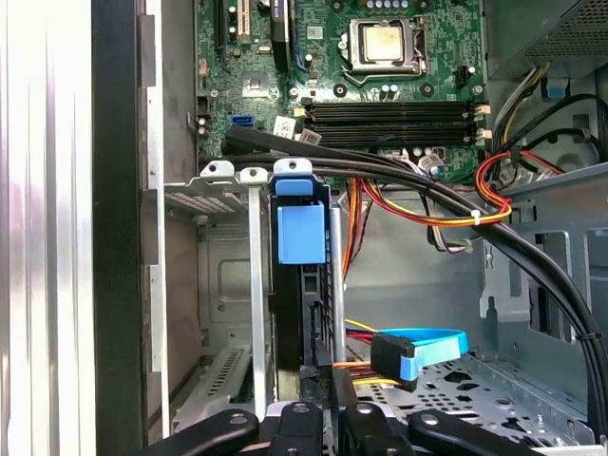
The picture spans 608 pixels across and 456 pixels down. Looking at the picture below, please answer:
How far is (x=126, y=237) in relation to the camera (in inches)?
5.95

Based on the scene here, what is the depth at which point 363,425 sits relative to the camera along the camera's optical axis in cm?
10.0

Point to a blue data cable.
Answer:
(418,346)

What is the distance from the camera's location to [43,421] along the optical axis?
316 millimetres

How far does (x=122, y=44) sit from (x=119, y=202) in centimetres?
6.6

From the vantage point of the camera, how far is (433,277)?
0.328m

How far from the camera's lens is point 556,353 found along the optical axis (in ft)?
0.803

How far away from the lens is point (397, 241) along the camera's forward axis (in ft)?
1.078

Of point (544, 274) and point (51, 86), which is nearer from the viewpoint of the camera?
point (544, 274)

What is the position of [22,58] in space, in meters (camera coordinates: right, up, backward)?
(-0.248, 0.153, -0.326)

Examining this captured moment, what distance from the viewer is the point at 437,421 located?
10.3 centimetres

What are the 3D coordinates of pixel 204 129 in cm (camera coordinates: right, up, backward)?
(-8.0, 8.3, -30.3)

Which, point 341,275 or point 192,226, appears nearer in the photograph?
point 341,275

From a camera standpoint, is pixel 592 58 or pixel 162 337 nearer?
pixel 162 337

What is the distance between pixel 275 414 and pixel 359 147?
24.1 cm

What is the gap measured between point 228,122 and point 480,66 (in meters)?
0.221

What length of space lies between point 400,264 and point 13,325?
33.6cm

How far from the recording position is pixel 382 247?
0.328m
